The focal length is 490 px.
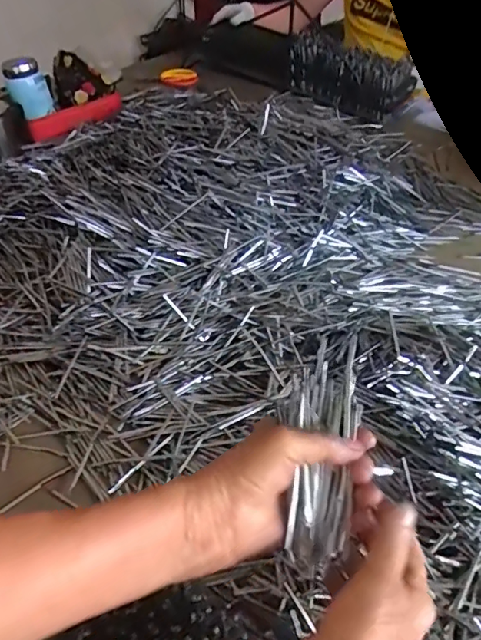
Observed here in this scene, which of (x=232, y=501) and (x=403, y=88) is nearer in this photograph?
(x=232, y=501)

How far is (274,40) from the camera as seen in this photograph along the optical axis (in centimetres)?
138.4

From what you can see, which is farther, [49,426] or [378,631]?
[49,426]

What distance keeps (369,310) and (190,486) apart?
470 millimetres

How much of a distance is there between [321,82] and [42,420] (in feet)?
3.57

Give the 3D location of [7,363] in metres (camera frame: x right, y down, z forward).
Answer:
(-0.322, 0.060, 0.682)

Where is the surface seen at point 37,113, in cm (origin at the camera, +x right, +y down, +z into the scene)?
(-46.4, -47.3, 112.8)

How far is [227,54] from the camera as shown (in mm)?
1406

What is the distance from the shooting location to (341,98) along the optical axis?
4.131ft

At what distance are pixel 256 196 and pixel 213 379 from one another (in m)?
0.32

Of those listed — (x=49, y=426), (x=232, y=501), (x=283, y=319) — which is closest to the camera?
(x=232, y=501)

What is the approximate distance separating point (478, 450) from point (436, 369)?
13.9cm

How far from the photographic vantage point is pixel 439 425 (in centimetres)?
56.7

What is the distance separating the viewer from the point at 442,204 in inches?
38.65

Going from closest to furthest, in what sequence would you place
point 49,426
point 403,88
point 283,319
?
point 49,426, point 283,319, point 403,88

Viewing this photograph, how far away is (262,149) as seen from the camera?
85.0 cm

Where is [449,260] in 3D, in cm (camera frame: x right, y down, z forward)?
(36.9, -10.5, 87.5)

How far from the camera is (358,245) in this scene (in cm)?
84.2

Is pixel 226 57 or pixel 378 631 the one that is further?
pixel 226 57

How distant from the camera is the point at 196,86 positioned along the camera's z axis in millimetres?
1361

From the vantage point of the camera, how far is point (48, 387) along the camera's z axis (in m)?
0.66

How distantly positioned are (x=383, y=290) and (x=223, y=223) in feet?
0.88

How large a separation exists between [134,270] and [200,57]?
1.03 meters
